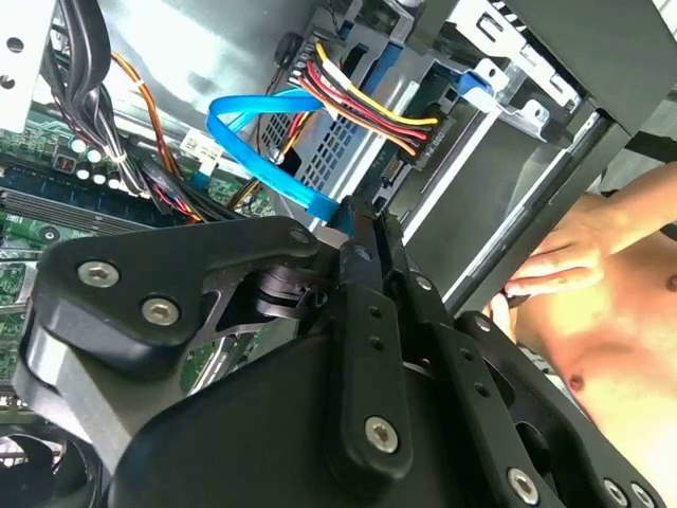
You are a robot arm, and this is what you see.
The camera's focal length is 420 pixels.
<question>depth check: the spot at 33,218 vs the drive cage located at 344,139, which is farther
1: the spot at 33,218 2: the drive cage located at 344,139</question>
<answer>1</answer>
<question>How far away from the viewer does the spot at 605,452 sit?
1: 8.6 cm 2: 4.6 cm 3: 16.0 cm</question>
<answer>1</answer>
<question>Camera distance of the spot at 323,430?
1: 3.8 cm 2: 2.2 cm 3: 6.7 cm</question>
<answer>3</answer>
